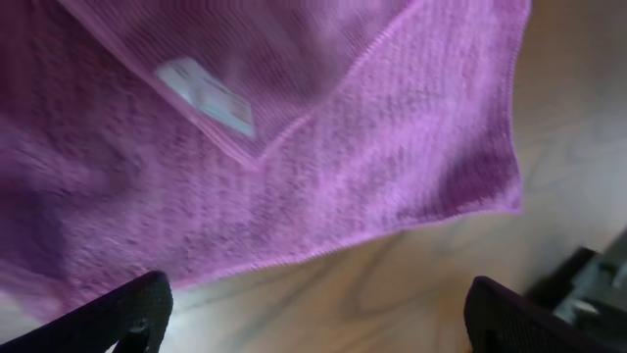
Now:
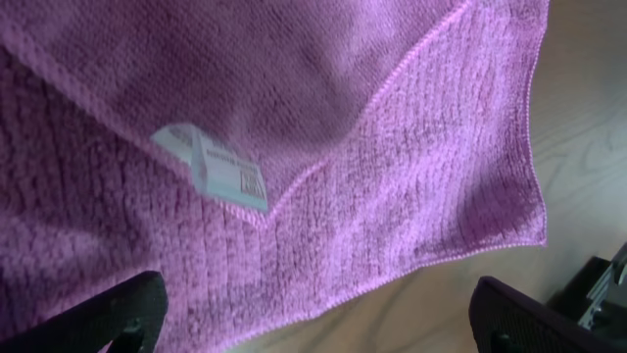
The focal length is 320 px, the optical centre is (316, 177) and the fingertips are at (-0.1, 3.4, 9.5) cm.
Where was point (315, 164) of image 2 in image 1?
[302, 116]
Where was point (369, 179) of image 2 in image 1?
[353, 138]
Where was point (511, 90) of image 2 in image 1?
[495, 70]
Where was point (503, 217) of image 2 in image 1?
[481, 186]
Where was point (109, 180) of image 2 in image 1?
[119, 111]
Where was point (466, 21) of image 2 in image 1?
out of view
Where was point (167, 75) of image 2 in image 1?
[170, 20]
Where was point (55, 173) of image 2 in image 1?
[75, 98]
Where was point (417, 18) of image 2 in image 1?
out of view
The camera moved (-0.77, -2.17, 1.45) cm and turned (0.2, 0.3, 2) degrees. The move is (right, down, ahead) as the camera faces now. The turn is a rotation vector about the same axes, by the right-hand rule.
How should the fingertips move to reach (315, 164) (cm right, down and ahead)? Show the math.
Match in image 1: (302, 116)
Lens distortion: small
Corrected for the turn = (302, 116) rotated by (-0.2, -0.3, -2) degrees = (298, 118)
Shift in y = 118 − 164 = -46 px
Pixels from centre = 118 − 177 = -59 px
Depth = (focal length × move down − pixels from centre × move ahead) / shift = (320 × (-2.17) − (-59) × 1.45) / (-46) = (-694.4 − (-85.55)) / (-46) = -608.85 / (-46) = 13.2 cm
Right of the camera = (x − centre x) × depth / focal length = (315 − 316) × 13.2 / 320 = 0.0 cm
Down from the camera = (y − centre y) × depth / focal length = (164 − 177) × 13.2 / 320 = -0.5 cm
Offset = (right, down, depth) − fingertips = (0.0, -0.5, 13.2) − (-0.1, 3.4, 9.5) = (0.1, -3.9, 3.7) cm
Would the fingertips close on that exact spot? no
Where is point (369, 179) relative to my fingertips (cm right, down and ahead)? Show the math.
Match in image 1: (353, 138)
Lens distortion: small
Corrected for the turn = (353, 138) rotated by (-0.2, -0.3, -2) degrees = (350, 138)
Shift in y = 138 − 179 = -41 px
Pixels from centre = 138 − 177 = -39 px
Depth = (focal length × move down − pixels from centre × move ahead) / shift = (320 × (-2.17) − (-39) × 1.45) / (-41) = (-694.4 − (-56.55)) / (-41) = -637.85 / (-41) = 15.6 cm
Right of the camera = (x − centre x) × depth / focal length = (369 − 316) × 15.6 / 320 = 2.6 cm
Down from the camera = (y − centre y) × depth / focal length = (179 − 177) × 15.6 / 320 = 0.1 cm
Offset = (right, down, depth) − fingertips = (2.6, 0.1, 15.6) − (-0.1, 3.4, 9.5) = (2.7, -3.3, 6.1) cm
Would the fingertips close on that exact spot? no
